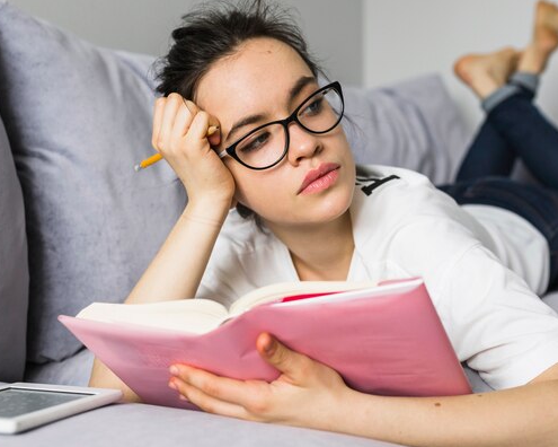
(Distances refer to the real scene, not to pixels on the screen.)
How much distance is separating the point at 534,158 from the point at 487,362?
1239 mm

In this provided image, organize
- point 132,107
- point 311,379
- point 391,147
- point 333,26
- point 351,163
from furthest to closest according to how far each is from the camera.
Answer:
point 333,26
point 391,147
point 132,107
point 351,163
point 311,379

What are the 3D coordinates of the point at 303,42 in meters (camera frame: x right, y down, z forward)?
(0.04, -0.31, 1.32)

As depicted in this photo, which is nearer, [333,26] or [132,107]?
[132,107]

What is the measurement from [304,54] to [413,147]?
88 cm

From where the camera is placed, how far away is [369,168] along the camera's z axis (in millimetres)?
1343

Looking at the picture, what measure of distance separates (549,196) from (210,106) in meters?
1.01

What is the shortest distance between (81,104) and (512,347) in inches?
32.0

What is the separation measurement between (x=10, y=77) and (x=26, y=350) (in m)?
0.45

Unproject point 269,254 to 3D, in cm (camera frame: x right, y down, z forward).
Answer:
(-1, 5, 128)

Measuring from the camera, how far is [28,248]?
1.26 m

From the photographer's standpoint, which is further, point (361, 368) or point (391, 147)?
point (391, 147)

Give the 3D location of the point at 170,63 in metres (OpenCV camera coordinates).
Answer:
(-0.17, -0.25, 1.24)

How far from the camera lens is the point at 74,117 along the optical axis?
1.31 meters

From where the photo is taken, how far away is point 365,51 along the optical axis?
116 inches

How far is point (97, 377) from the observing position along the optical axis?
104 centimetres

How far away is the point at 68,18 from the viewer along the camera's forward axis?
178 centimetres

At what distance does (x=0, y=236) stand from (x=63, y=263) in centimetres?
17

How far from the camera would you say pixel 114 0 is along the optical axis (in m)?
1.89

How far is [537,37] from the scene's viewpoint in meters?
2.25

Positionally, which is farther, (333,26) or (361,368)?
(333,26)

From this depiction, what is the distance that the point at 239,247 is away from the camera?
1.27m

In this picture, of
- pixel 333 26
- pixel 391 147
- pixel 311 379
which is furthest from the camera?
pixel 333 26
